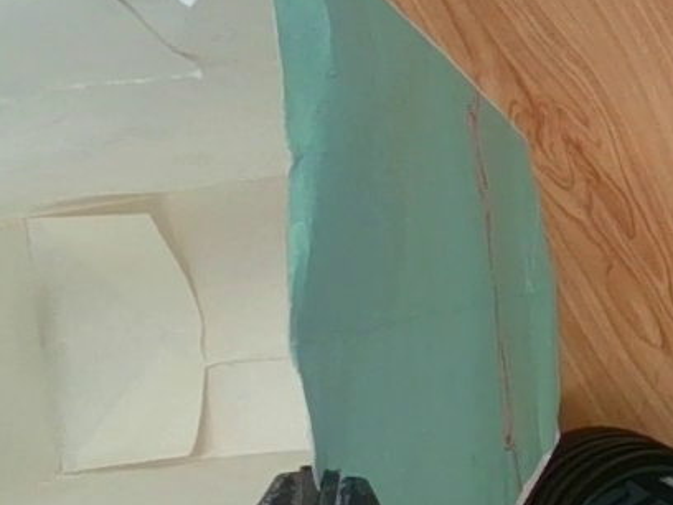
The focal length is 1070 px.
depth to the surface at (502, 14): 48.8 centimeters
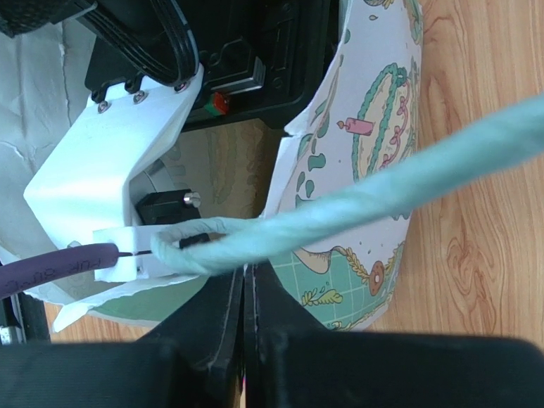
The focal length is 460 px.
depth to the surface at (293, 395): 3.2 centimeters
